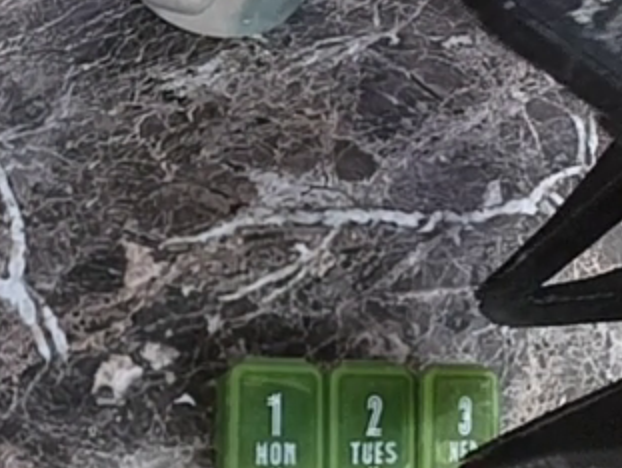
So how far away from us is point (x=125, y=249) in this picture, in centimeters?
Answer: 21.0cm
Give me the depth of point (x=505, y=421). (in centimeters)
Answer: 23.7cm
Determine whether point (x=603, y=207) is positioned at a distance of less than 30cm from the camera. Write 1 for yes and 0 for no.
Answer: 1
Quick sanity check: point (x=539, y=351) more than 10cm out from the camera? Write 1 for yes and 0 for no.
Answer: 1
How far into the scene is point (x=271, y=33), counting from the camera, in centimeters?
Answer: 25.1cm
